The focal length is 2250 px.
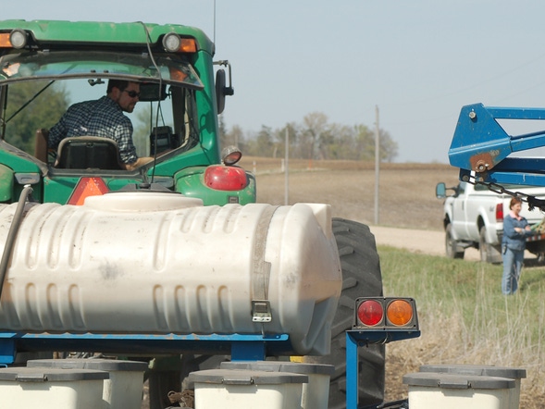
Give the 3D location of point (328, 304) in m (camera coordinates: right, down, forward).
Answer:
(0.20, 0.36, 8.19)

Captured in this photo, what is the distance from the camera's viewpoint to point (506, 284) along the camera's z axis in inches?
1229

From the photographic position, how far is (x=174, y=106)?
44.5 feet

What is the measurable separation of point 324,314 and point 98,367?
47.7 inches

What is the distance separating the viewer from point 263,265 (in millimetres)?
7317

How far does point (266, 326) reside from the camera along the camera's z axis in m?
7.52

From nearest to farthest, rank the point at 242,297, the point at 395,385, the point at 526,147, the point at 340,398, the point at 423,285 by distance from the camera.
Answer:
the point at 242,297 < the point at 340,398 < the point at 526,147 < the point at 395,385 < the point at 423,285

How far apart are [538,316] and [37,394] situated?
1959 centimetres

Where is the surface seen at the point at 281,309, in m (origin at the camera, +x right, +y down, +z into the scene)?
(0.03, 0.34, 7.38)

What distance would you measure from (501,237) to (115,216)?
30.4 metres

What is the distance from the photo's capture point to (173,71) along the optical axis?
12.6 metres

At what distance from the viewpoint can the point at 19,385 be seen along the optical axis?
22.4 ft

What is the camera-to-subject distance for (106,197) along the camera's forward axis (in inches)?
316

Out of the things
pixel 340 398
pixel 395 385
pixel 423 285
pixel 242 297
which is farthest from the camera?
pixel 423 285

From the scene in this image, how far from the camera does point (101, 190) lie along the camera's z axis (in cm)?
1036

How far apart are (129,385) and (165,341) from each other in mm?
389

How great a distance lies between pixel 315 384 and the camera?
23.9ft

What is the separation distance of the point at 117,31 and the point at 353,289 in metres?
2.80

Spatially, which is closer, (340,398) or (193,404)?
(193,404)

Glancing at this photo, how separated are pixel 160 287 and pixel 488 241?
31.7 metres

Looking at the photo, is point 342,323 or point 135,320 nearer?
point 135,320

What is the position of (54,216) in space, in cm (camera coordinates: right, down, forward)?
(-76, 4, 785)

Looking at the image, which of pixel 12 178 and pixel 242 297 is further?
pixel 12 178
